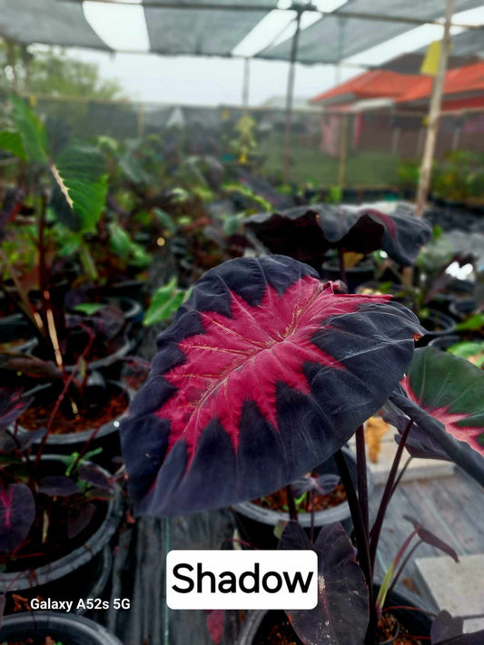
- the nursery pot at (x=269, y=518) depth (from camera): 1.114 metres.
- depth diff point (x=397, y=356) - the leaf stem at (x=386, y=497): -0.201 metres.
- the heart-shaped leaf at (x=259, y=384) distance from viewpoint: 0.662 metres.
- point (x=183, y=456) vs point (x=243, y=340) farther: Point (x=243, y=340).
